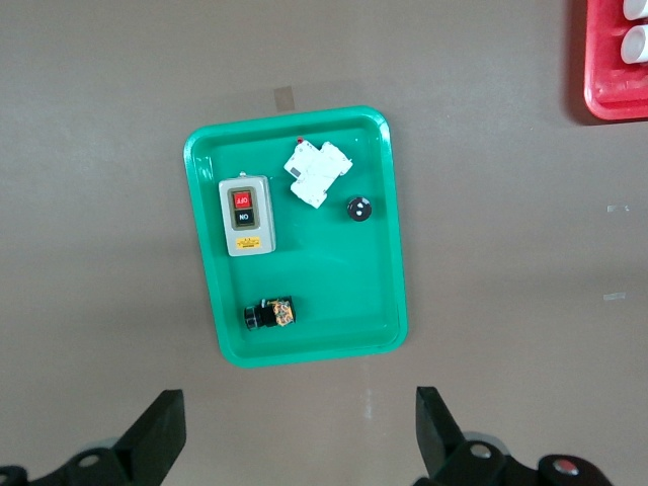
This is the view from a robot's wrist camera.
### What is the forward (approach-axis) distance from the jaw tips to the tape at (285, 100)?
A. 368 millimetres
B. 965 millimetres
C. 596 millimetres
A. 368 millimetres

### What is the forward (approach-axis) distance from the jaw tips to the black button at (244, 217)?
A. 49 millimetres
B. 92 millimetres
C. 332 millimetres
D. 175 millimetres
C. 332 millimetres

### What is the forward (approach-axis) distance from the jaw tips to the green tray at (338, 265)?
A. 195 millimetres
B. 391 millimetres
B. 391 millimetres

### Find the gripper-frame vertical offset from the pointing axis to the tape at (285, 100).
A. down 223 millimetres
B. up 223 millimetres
B. up 223 millimetres

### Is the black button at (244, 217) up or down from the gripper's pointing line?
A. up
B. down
A. up

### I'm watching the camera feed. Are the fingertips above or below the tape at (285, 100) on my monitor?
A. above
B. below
B. below

